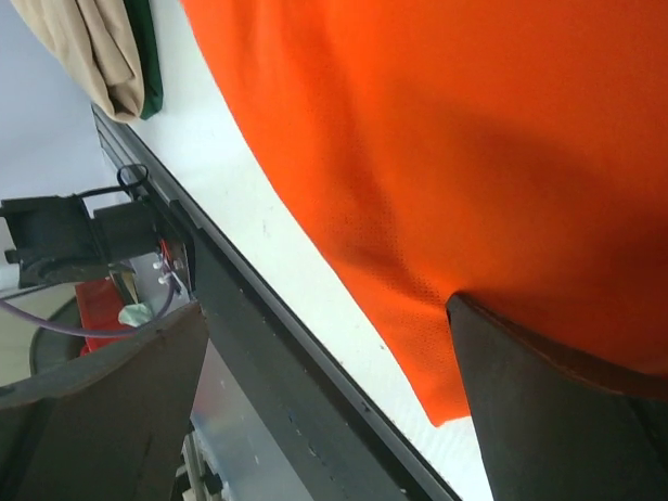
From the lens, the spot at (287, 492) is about 39.8 centimetres away.
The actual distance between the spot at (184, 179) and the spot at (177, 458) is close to 31.1 centimetres.
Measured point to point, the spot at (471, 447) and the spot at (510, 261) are 9.4 centimetres apart.
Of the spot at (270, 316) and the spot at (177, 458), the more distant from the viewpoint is the spot at (270, 316).
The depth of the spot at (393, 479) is 23.0 centimetres.
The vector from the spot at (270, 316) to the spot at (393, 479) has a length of 14.0 centimetres.
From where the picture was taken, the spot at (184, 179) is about 38.8 centimetres away.
